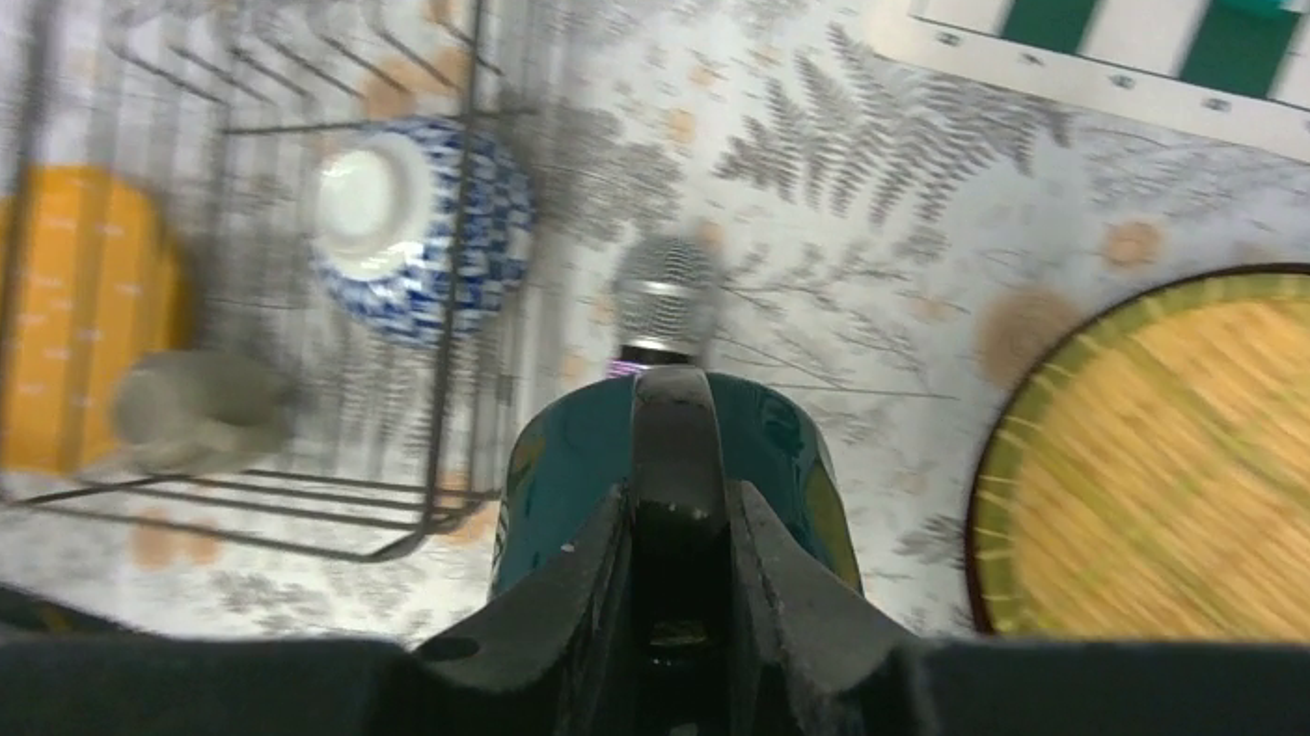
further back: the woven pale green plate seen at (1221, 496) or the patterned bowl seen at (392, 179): patterned bowl
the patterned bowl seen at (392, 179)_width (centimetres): 10
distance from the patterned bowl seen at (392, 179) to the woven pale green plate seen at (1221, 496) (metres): 0.35
